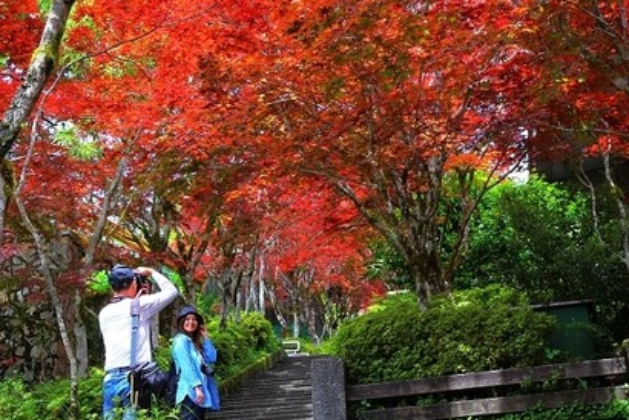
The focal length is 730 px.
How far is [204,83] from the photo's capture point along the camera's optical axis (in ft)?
35.7

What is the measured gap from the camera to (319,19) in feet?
26.1

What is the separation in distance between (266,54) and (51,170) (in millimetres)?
4646

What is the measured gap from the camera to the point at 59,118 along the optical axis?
11.6 m

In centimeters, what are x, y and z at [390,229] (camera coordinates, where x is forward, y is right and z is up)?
(1143, 117, -29)

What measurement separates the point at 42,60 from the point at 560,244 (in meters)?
11.1

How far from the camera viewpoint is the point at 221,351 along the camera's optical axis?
17.0m

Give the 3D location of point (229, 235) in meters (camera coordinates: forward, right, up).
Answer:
(17.28, -2.02, -0.60)

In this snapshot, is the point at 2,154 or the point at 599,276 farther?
the point at 599,276

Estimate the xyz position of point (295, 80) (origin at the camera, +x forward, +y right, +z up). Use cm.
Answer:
(991, -26, 177)

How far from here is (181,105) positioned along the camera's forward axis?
442 inches

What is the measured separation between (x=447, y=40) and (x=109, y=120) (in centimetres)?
545

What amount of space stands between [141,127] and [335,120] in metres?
3.11

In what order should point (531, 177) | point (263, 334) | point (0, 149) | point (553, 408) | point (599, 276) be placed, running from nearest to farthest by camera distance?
1. point (0, 149)
2. point (553, 408)
3. point (599, 276)
4. point (531, 177)
5. point (263, 334)

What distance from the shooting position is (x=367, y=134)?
422 inches

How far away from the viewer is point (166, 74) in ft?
37.2

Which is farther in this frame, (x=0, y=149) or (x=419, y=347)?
(x=419, y=347)

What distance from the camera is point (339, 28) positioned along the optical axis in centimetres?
781

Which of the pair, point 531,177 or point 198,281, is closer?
point 531,177

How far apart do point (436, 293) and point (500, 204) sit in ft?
19.3

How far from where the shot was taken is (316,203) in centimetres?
1888

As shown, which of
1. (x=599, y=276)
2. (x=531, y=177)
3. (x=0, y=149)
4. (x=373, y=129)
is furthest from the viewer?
(x=531, y=177)

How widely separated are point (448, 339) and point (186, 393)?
400 centimetres
